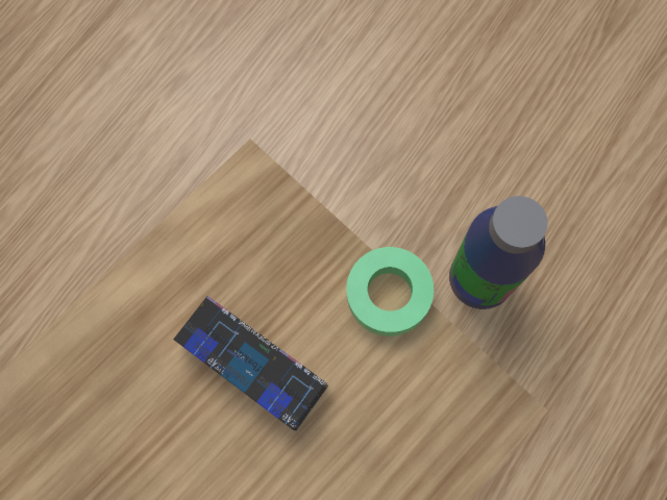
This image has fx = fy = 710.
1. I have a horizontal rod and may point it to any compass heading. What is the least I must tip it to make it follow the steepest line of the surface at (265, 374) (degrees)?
0
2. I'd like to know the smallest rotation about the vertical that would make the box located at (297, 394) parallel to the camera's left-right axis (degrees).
36
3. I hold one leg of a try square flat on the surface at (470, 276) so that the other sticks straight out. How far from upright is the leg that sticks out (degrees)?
90
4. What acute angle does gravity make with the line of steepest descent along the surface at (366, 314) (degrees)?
89
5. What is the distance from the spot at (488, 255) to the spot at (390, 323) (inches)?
4.1
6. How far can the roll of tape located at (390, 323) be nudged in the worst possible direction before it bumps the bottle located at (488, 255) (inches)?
0.6
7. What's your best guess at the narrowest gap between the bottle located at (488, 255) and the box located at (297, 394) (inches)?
4.4
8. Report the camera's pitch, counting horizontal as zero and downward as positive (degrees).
74
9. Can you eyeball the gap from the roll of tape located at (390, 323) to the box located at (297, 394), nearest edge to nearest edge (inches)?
1.9
